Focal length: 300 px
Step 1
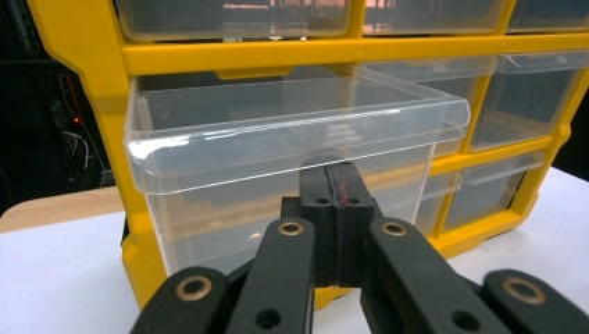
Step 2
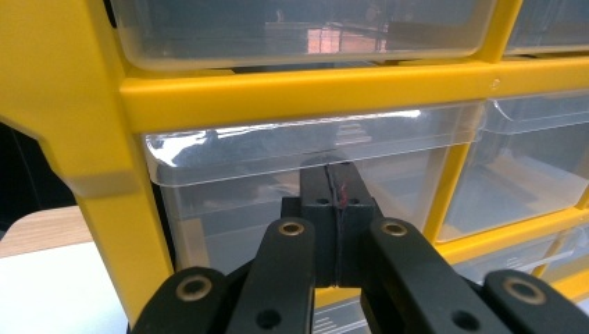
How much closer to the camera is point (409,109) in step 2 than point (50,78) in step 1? 133.3 cm
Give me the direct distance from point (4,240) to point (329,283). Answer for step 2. 40.4 cm
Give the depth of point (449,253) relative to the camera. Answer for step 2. 16.0 cm
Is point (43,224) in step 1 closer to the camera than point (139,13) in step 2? nope
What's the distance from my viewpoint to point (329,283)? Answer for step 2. 8.7 cm
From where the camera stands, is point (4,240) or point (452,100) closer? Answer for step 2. point (452,100)
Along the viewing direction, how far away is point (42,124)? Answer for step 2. 6.1 cm
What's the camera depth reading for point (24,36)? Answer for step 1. 100.0 cm
